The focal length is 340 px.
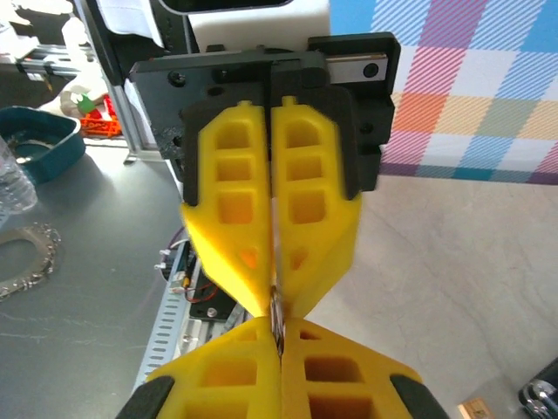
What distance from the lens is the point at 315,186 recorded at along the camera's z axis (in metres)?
0.098

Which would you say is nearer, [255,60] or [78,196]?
[255,60]

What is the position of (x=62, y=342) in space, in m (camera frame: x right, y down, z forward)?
(-0.302, 0.187, 0.482)

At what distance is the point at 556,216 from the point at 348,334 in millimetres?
510

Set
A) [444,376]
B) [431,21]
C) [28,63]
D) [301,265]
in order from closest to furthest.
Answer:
1. [301,265]
2. [444,376]
3. [431,21]
4. [28,63]

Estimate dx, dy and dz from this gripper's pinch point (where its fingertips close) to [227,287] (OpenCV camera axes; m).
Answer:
(-0.016, -0.012, 0.011)

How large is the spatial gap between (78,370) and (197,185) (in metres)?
0.486

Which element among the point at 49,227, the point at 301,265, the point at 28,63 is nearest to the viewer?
the point at 301,265

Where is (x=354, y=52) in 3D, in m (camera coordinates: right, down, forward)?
(0.031, -0.062, 0.134)

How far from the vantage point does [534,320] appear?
52.1cm

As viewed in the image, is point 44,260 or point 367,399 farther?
point 44,260

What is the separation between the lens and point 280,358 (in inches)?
2.77

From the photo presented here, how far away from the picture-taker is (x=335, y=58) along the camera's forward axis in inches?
5.20

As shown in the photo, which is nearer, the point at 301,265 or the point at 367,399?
the point at 367,399

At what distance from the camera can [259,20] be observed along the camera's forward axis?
130 mm

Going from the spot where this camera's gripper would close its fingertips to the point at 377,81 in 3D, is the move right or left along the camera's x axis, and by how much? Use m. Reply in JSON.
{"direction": "right", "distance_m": 0.040}

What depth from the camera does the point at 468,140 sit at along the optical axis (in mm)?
731

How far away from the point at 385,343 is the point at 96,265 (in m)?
0.476

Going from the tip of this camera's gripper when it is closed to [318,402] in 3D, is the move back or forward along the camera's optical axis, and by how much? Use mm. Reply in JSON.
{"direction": "back", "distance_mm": 34}

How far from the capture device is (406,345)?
1.615ft

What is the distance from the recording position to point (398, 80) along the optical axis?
643 millimetres

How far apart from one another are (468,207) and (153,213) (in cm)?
62.2

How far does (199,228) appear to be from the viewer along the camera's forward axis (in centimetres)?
9.4

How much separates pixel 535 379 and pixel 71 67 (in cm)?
126.1

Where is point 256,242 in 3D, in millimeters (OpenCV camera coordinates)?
(-5, 8, 93)

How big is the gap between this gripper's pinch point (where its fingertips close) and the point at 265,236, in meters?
0.028

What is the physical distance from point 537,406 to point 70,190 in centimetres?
82.5
